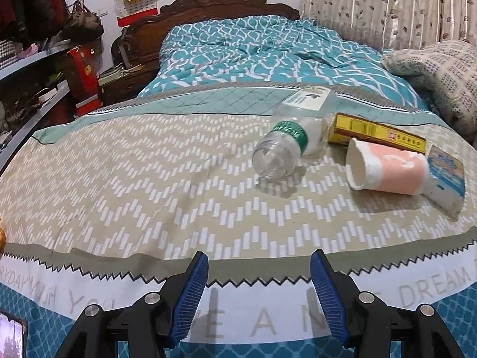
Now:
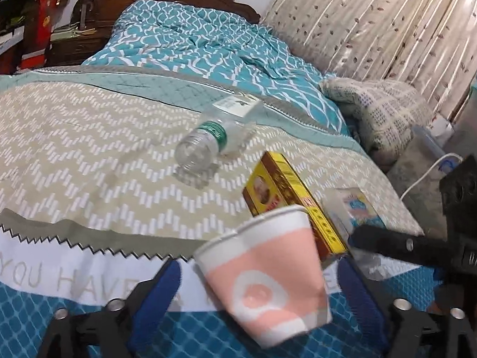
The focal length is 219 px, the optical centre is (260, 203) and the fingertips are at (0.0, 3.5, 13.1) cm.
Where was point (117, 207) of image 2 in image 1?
[195, 231]
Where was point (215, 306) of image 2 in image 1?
[312, 332]
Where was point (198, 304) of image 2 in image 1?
[293, 332]
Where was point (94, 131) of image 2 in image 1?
[160, 157]
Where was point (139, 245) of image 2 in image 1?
[223, 272]
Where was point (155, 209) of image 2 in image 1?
[239, 228]
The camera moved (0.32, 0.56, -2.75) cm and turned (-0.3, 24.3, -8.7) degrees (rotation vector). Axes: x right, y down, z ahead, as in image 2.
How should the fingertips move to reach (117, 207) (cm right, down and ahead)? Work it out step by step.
Same point in image 1: (195, 231)
Lens distortion: too large to triangulate
Estimated depth ≈ 16.4 cm
Right of the camera ≈ -12.7 cm
Down from the camera ≈ 0.3 cm
From the fingertips = (right, down, depth) - fingertips = (-12.7, 0.3, 16.4) - (0.0, 3.5, 13.1) = (-12.7, -3.2, 3.3) cm
Between the fingers? no
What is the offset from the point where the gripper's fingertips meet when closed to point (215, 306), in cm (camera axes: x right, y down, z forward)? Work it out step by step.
Same point in image 1: (312, 332)
Lens distortion: too large to triangulate
Estimated depth ≈ 14.9 cm
Right of the camera ≈ -3.4 cm
Down from the camera ≈ 7.8 cm
From the fingertips = (right, down, depth) - fingertips = (-3.4, 7.8, 14.9) - (0.0, 3.5, 13.1) = (-3.4, 4.3, 1.8) cm
Between the fingers? no
